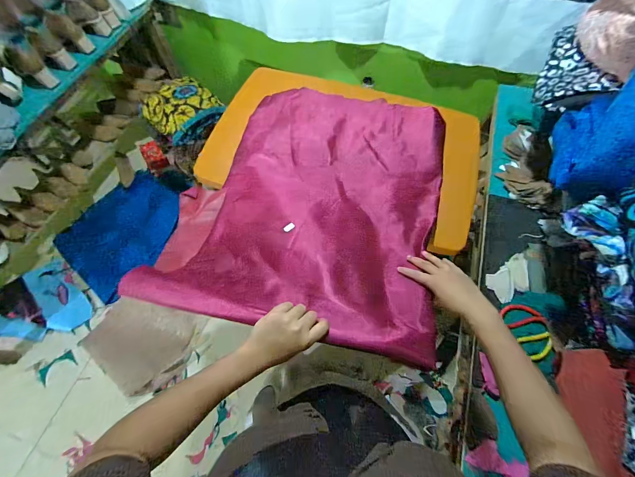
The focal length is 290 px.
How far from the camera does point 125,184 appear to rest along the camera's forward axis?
5.081 ft

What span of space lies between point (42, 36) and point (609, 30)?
165.8 cm

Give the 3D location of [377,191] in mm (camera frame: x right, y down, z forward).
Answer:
(154, -121, 731)

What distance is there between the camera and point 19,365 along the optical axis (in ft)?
4.022

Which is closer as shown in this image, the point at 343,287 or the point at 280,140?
the point at 343,287

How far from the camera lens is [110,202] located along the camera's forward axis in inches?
59.62

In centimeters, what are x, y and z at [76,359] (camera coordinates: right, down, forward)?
(-104.1, 52.6, 124.4)

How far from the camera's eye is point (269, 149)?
78.1cm

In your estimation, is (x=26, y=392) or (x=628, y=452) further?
(x=26, y=392)

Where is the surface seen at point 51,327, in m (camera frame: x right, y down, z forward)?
(-1.170, 0.392, 1.262)

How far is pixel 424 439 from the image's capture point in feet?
3.471

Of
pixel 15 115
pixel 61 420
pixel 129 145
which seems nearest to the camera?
pixel 15 115

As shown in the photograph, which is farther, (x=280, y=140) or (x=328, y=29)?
(x=328, y=29)

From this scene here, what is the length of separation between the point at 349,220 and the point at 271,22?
3.152 feet

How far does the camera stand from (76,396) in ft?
3.941

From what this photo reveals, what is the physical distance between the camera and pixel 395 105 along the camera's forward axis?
80.6 cm

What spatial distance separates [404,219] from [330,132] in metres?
0.335

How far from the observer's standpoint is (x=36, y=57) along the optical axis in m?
1.019

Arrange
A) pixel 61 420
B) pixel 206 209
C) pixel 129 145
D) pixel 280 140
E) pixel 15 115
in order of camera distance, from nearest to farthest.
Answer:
pixel 206 209, pixel 280 140, pixel 15 115, pixel 61 420, pixel 129 145

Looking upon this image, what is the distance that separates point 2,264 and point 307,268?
1.427 meters

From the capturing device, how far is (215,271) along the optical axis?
1.736ft

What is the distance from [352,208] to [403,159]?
236 millimetres

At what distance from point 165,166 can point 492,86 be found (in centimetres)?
158.4
